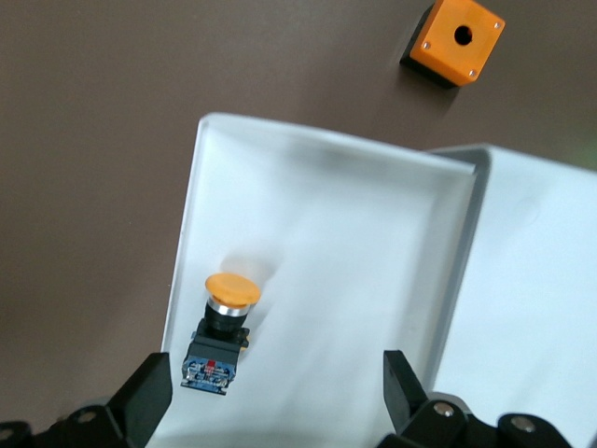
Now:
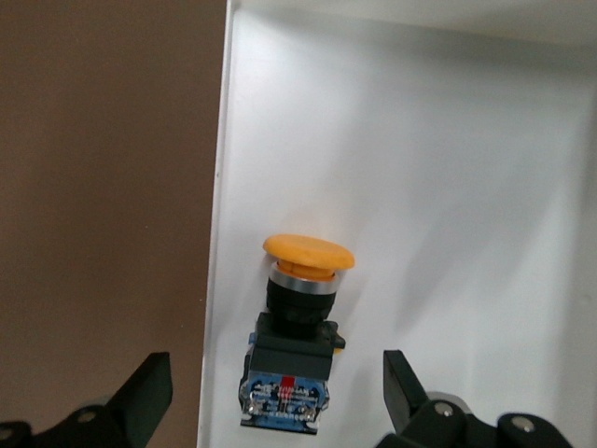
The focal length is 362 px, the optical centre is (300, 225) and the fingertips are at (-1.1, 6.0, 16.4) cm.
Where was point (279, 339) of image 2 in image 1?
[208, 339]
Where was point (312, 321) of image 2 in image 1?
[229, 330]
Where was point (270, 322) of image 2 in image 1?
[205, 327]
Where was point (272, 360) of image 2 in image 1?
[203, 351]
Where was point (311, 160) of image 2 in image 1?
[244, 227]
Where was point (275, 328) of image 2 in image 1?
[207, 331]
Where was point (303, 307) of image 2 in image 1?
[224, 322]
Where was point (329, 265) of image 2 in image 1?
[240, 301]
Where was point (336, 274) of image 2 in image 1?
[247, 304]
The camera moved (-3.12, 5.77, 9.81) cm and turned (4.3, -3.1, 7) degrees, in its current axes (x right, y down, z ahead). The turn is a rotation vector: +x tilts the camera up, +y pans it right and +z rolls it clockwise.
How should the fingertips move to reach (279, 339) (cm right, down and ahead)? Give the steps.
Match in image 1: (208, 339)
Lens distortion: small
With the camera's turn undone = (208, 339) rotated by (-4.3, 3.1, -7) degrees = (243, 378)
Disparity in y = 378 − 339 = 39 px
Pixels from centre = 378 − 225 = 153 px
Depth = (focal length × move down − pixels from centre × move ahead) / disparity = (362 × 5.77 − 153 × 9.81) / 39 = (2088.74 − 1500.93) / 39 = 587.81 / 39 = 15.1 cm
Right of the camera = (x − centre x) × depth / focal length = (279 − 300) × 15.1 / 362 = -0.9 cm
Down from the camera = (y − centre y) × depth / focal length = (339 − 225) × 15.1 / 362 = 4.8 cm
From the fingertips = (right, down, depth) − fingertips = (-0.9, 4.8, 15.1) − (-1.1, 6.0, 16.4) = (0.2, -1.2, -1.3) cm
Between the fingers? maybe
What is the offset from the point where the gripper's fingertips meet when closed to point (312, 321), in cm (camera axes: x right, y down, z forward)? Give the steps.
Match in image 1: (229, 330)
Lens distortion: small
With the camera's turn undone = (229, 330) rotated by (-4.3, 3.1, -7) degrees = (263, 366)
Disparity in x = 263 − 312 = -49 px
Pixels from centre = 263 − 300 = -37 px
Depth = (focal length × move right − pixels from centre × move ahead) / disparity = (362 × (-3.12) − (-37) × 9.81) / (-49) = (-1129.44 − (-362.97)) / (-49) = -766.47 / (-49) = 15.6 cm
Right of the camera = (x − centre x) × depth / focal length = (312 − 300) × 15.6 / 362 = 0.5 cm
Down from the camera = (y − centre y) × depth / focal length = (321 − 225) × 15.6 / 362 = 4.1 cm
From the fingertips = (right, down, depth) − fingertips = (0.5, 4.1, 15.6) − (-1.1, 6.0, 16.4) = (1.6, -1.9, -0.8) cm
Between the fingers? no
